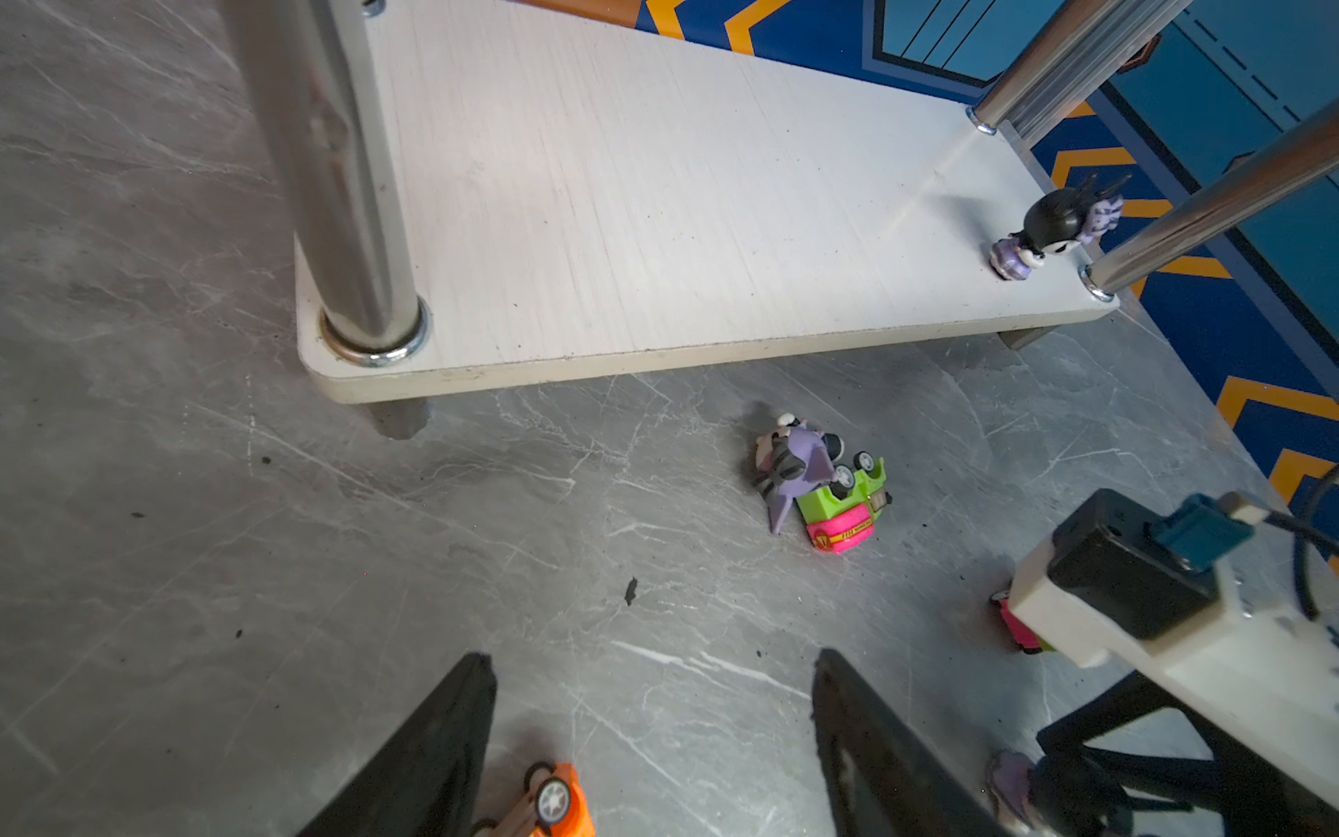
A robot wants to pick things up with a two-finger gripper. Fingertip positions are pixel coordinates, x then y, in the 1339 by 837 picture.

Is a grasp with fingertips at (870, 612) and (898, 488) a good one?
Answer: No

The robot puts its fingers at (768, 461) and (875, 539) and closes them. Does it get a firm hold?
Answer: No

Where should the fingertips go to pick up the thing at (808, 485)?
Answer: [[755, 417], [841, 572]]

